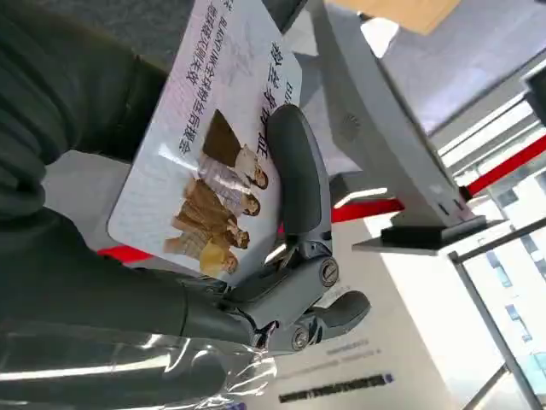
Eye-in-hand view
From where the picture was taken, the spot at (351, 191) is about 11.0 ft away.
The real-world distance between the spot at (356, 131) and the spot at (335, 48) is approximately 1.0 ft.
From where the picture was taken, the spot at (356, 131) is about 4.2 ft away.
